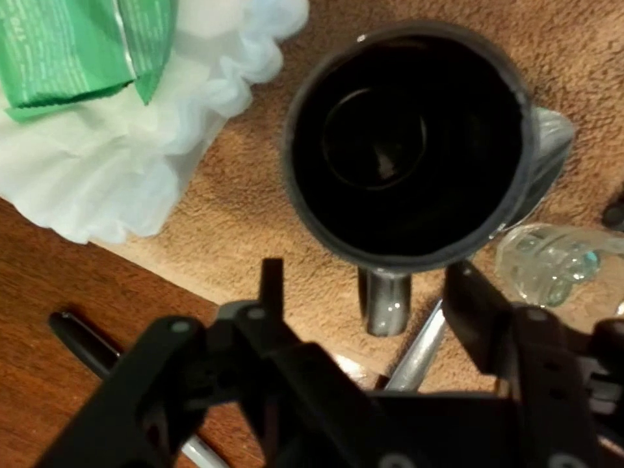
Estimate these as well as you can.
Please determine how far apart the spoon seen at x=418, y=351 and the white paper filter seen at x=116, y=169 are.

16.9 cm

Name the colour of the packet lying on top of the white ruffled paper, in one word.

Green

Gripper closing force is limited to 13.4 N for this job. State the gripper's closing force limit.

13.4 N

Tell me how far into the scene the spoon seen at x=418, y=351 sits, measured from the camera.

24.2 cm

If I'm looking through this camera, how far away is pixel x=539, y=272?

20.3 cm

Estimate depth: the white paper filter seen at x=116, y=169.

20.6 cm

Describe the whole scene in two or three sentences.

A dark mug sits on a tan towel spread over a wooden surface, with a metal spoon and a clear glass item close by. A green packet rests on white ruffled paper at the upper left, and a pen lies on the wood at the lower left. Black gripper parts reach in from the bottom of the view.

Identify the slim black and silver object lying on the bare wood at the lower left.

It looks like a pen.

